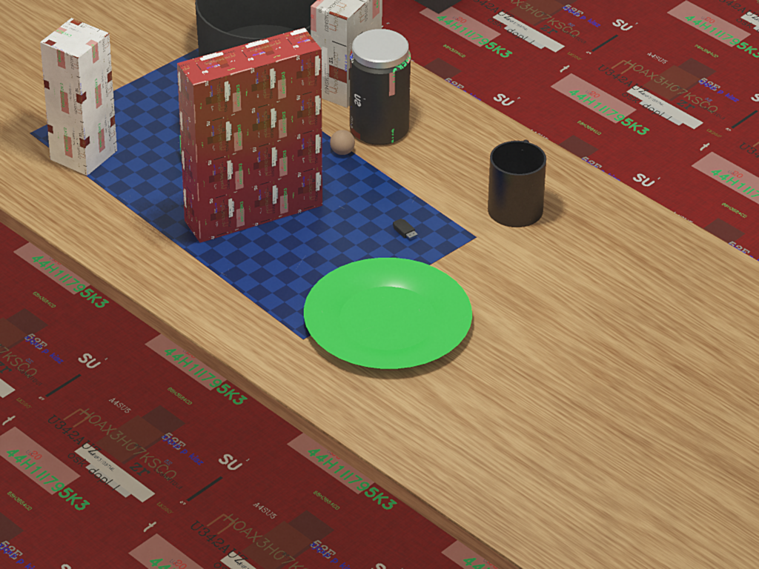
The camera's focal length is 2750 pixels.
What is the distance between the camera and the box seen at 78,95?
3.88 metres
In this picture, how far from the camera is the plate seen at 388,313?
3.74 metres
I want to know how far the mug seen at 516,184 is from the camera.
3.84 metres
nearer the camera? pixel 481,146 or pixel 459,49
pixel 481,146
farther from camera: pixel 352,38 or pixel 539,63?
pixel 539,63
